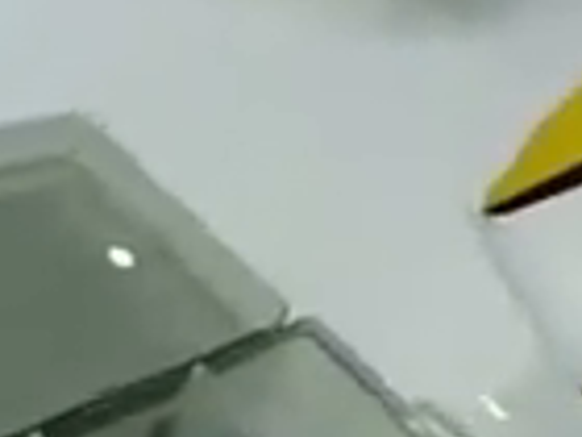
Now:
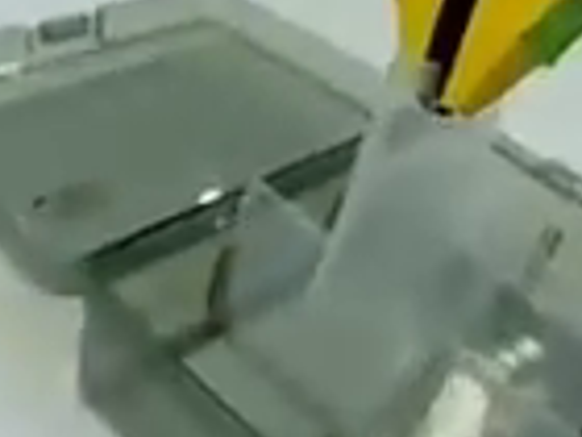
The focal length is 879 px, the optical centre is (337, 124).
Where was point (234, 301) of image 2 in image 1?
out of view
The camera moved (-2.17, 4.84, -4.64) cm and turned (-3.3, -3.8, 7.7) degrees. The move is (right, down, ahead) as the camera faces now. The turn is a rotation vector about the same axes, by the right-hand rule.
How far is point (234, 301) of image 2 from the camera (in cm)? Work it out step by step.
Same point in image 1: out of view, so can't triangulate
Depth by eye ≈ 25.1 cm
